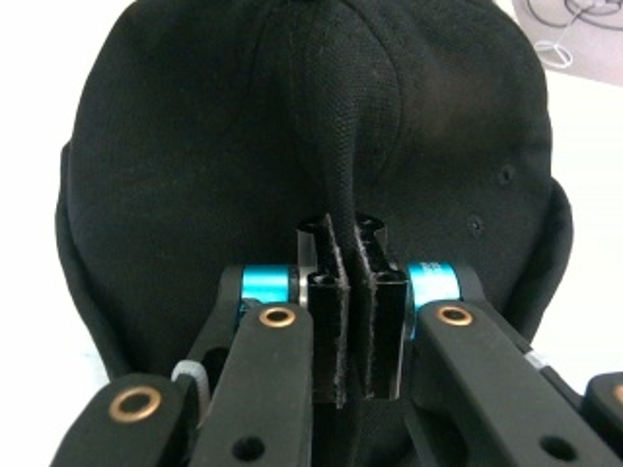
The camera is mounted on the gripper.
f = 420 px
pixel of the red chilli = Not in view.
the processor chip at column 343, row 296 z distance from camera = No processor chip in this image.
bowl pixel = No bowl visible.
